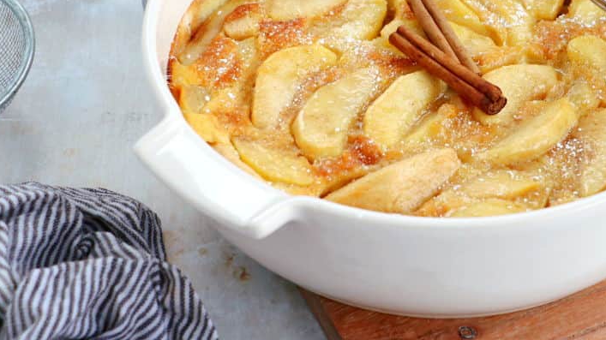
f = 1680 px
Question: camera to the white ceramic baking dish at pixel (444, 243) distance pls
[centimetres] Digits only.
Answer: 65.4

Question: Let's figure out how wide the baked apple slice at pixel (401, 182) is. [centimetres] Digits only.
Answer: 2.1

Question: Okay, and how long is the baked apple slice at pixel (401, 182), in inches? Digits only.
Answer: 2.3

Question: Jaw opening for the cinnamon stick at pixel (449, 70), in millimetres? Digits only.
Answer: 11

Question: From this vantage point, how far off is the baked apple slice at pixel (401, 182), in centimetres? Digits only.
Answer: 69.4

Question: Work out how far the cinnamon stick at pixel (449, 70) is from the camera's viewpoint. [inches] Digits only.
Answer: 29.5

